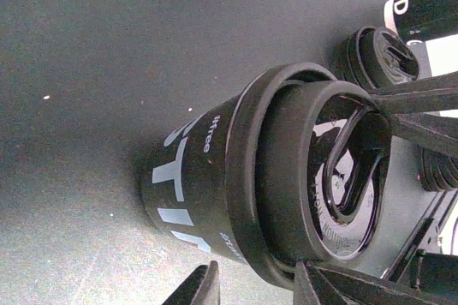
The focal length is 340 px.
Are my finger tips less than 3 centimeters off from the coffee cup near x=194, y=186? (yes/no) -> No
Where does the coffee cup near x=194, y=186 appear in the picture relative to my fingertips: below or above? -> Above
